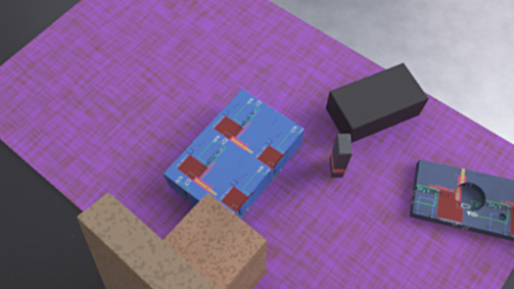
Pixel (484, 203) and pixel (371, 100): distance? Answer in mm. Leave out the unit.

140

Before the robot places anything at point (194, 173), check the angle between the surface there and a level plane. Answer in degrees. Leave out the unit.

0

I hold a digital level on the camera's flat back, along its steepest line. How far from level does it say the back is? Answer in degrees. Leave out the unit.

27

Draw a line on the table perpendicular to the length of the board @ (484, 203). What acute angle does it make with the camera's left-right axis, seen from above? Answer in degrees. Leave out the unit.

73

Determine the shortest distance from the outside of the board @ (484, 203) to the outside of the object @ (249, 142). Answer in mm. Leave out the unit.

113

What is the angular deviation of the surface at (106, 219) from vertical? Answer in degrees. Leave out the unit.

76

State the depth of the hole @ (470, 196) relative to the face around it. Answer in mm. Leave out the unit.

8

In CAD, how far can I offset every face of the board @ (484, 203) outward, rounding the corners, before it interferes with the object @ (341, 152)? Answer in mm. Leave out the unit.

67

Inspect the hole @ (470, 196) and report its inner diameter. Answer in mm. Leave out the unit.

28

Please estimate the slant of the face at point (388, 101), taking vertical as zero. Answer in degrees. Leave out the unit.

90

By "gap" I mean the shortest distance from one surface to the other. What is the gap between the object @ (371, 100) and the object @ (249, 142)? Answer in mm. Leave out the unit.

41

